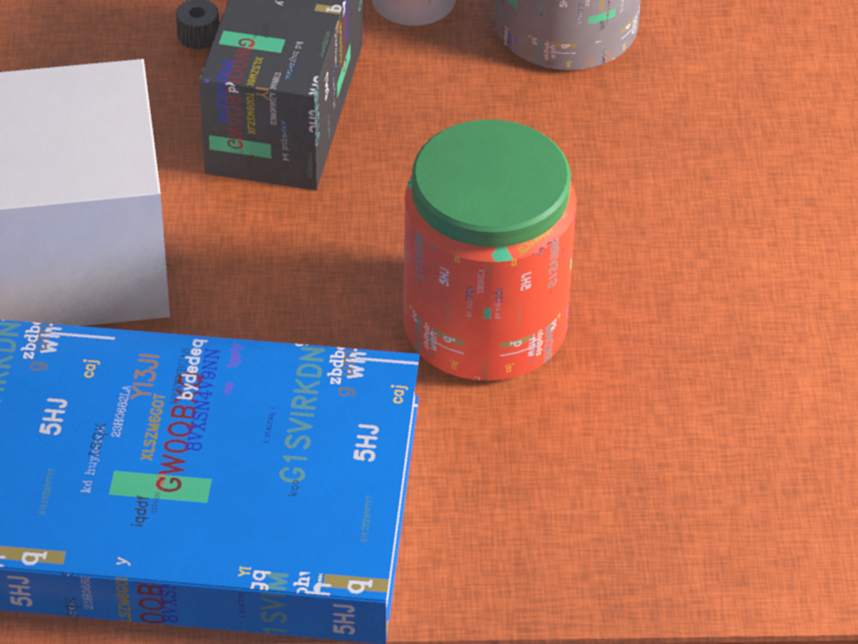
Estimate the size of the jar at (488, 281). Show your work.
Actual size ≈ 13.9 cm
Edge pixels: (488, 379), (490, 119)
Size in the image = √((490 − 488)² + (379 − 119)²) = 260 px
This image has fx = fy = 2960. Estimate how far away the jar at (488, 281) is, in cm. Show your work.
Distance from the camera = focal length × actual size / size in the image = 2960 × 13.9 / 260 = 158.2 cm
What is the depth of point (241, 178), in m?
1.675
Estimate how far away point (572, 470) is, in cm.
153.8
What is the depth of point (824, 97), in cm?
172.8
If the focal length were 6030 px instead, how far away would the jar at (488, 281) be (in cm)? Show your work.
Distance from the camera = focal length × actual size / size in the image = 6030 × 13.9 / 260 = 322.4 cm
